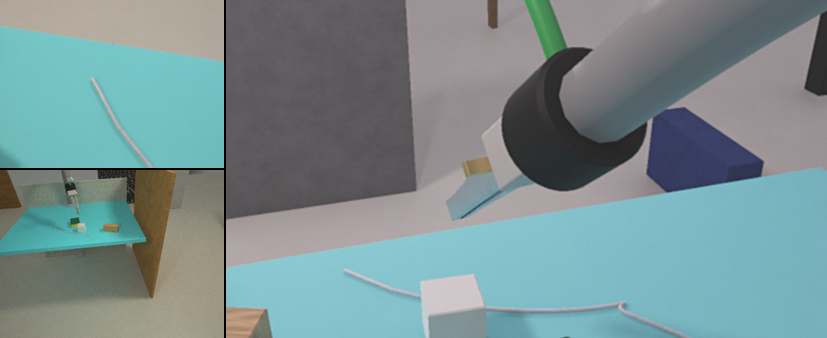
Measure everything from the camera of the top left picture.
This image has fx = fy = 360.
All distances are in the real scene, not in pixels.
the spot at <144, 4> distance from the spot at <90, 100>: 91 centimeters
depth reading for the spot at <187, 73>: 36 centimeters
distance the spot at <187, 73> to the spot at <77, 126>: 12 centimeters
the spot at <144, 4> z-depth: 122 centimeters
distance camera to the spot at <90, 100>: 36 centimeters
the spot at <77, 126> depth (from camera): 34 centimeters
